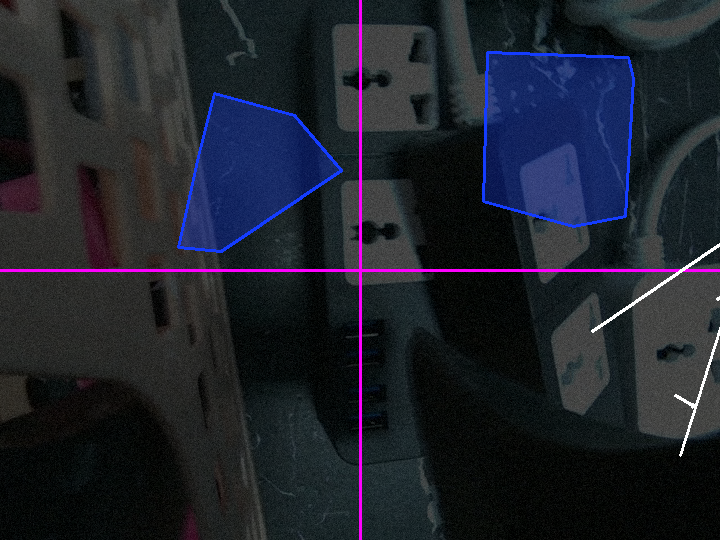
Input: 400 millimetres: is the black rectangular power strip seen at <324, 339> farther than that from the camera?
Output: No
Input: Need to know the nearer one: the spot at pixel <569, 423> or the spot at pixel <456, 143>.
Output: The spot at pixel <569, 423>
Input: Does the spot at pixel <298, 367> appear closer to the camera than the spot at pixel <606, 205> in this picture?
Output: Yes
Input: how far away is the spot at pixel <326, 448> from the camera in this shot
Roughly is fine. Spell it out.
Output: One hundred ninety-two millimetres
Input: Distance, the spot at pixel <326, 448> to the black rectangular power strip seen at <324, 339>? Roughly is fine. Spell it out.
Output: Fifty-six millimetres
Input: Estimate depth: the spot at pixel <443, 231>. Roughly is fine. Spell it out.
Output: One hundred fifty-six millimetres
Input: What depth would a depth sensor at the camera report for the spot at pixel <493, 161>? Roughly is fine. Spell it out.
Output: One hundred thirty-five millimetres
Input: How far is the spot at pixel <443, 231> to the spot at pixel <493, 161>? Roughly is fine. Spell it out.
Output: Twenty-nine millimetres
